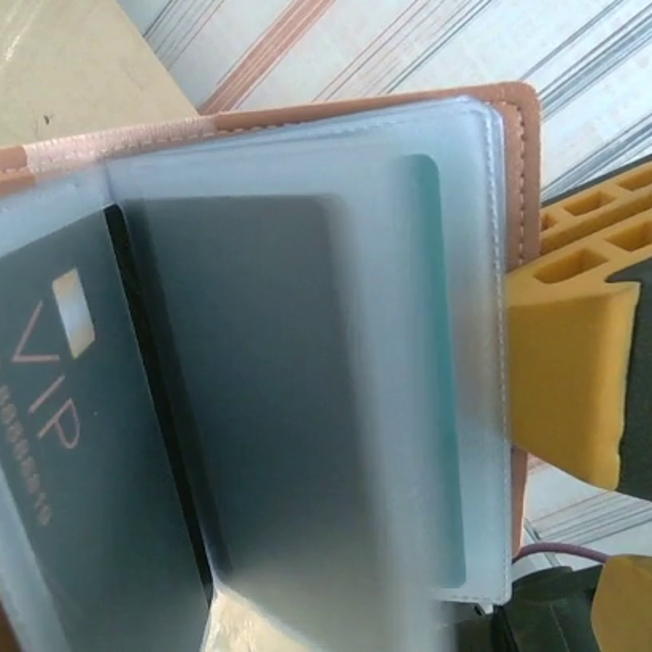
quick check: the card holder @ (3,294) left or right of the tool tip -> Left, judging by the image.
